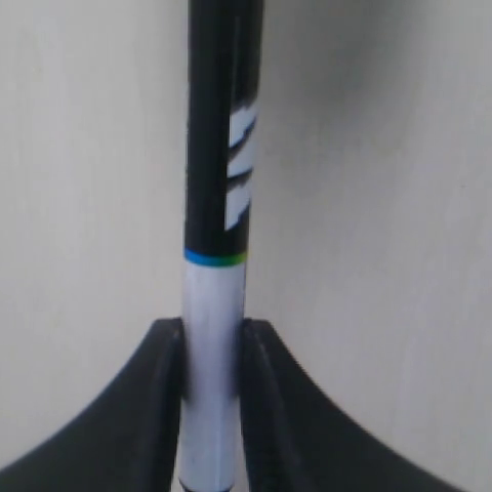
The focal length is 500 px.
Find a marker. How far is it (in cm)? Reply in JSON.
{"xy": [218, 205], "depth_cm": 10.1}
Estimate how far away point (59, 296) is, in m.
0.193
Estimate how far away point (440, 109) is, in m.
0.130
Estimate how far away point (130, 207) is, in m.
0.173
